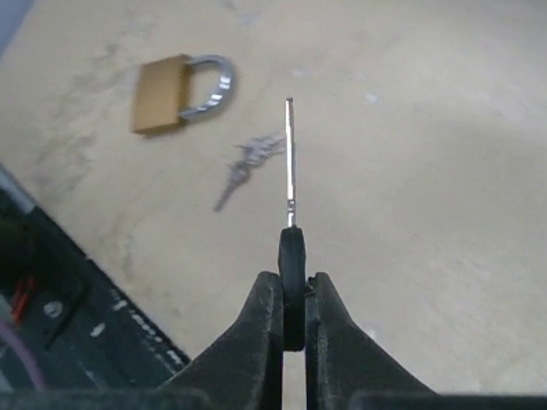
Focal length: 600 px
The distance separating the surface at x=366, y=216 and the surface at x=199, y=46 is roughly 24.0 cm.
The estimated depth of the surface at x=55, y=66 from the camera is 65.4 cm.
The surface at x=442, y=174 lies at roughly 37.9 cm from the camera.
The camera is separated from the surface at x=351, y=376 by 8.2 cm.
Between the surface at x=366, y=216 and the surface at x=199, y=46, the one lying at greater depth is the surface at x=199, y=46.
The depth of the surface at x=66, y=35 is 65.9 cm.
Looking through the camera, the surface at x=49, y=227 is about 57.2 cm away.
The actual distance between the surface at x=55, y=66 and the surface at x=49, y=227 is close to 18.8 cm.
